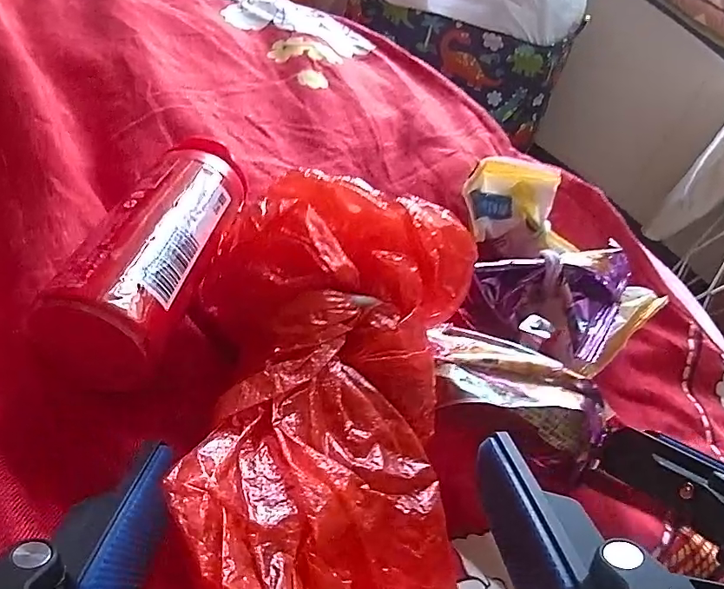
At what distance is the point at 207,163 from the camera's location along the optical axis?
0.533ft

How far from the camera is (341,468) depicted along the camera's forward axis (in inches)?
4.09

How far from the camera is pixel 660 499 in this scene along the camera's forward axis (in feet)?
0.494

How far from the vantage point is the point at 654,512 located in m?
0.176

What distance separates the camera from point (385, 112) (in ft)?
0.905

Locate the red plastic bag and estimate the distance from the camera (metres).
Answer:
(323, 463), 0.103 metres

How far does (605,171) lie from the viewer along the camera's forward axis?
137.9 centimetres

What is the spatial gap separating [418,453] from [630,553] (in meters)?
0.055

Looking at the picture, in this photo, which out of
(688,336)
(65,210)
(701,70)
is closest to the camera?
(65,210)

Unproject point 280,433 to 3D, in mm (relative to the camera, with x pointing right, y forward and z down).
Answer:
(-16, 104, 28)

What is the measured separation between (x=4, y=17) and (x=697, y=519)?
396 mm

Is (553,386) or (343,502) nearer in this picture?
(343,502)

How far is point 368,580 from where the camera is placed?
3.61 inches

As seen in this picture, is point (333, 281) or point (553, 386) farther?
point (553, 386)

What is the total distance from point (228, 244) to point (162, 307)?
27mm

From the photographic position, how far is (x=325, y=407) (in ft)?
0.367

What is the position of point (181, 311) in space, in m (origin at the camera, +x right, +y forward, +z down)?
(-0.043, 0.123, 0.004)

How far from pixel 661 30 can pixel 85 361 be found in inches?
58.34
